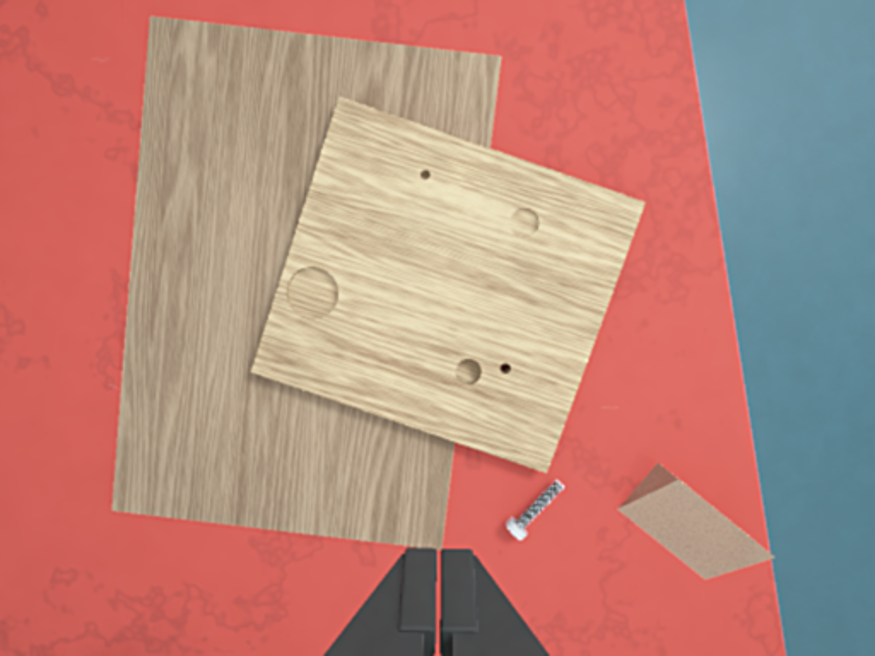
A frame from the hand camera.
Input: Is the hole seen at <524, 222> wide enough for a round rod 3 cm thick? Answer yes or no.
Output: no
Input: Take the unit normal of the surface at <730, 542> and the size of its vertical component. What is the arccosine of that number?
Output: 40 degrees
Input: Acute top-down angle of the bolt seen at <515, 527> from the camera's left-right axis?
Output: 47 degrees
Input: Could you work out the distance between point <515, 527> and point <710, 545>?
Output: 13 cm
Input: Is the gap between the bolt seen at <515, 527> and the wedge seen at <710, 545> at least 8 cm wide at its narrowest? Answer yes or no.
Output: no
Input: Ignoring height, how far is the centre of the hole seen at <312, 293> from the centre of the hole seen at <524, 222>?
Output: 14 cm
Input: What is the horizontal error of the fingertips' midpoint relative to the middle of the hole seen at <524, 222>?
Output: 11 cm
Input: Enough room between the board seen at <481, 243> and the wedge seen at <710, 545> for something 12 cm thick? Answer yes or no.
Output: no
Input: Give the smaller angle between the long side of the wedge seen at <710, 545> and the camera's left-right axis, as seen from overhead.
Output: 39 degrees
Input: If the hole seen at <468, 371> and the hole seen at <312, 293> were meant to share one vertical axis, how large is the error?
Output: 11 cm
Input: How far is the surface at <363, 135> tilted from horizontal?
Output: 0 degrees
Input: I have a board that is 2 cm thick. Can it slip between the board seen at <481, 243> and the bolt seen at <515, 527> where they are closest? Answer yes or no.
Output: no
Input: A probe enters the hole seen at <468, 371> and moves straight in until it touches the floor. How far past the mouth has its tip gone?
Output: 1 cm
